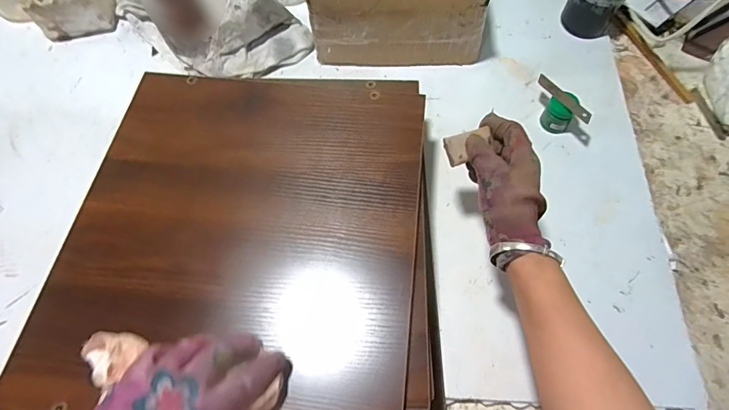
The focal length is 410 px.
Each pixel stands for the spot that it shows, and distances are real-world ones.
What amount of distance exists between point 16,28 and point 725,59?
43.63 inches

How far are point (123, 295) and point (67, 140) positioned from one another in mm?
341

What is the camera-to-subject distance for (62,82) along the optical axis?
659mm

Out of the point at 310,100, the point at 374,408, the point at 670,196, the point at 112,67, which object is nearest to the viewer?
the point at 374,408

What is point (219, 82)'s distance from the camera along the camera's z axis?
1.689 feet

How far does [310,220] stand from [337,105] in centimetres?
14.9

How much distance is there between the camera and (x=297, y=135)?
46.5 centimetres

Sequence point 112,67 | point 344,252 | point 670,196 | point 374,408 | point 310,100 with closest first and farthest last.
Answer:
point 374,408, point 344,252, point 310,100, point 670,196, point 112,67

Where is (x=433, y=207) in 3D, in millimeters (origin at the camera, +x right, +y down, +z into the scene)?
(93, 3, 534)

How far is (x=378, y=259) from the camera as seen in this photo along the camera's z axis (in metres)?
0.398

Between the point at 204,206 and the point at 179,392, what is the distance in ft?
0.654

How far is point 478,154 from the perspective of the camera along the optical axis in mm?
390

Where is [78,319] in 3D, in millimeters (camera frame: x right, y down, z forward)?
(-258, 104, 386)

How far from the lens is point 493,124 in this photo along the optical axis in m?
0.415

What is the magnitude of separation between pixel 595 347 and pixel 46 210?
0.657 m

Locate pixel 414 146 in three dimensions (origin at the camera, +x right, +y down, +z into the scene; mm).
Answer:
(57, -66, 453)

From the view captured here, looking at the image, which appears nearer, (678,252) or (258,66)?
(678,252)

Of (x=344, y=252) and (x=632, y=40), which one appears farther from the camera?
(x=632, y=40)

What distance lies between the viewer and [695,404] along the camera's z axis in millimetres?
410

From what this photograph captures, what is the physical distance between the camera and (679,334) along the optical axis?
43.8 cm

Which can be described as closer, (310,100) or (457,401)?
(457,401)

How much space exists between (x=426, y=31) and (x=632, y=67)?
0.367m

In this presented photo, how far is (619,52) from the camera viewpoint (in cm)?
67.1
